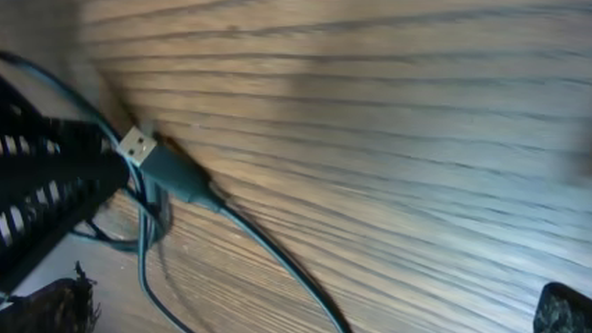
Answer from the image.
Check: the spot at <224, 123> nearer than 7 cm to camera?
No.

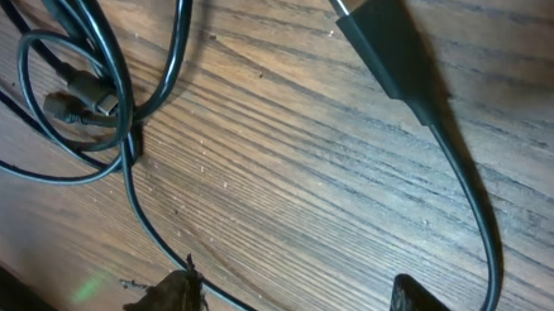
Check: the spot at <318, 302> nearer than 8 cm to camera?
No.

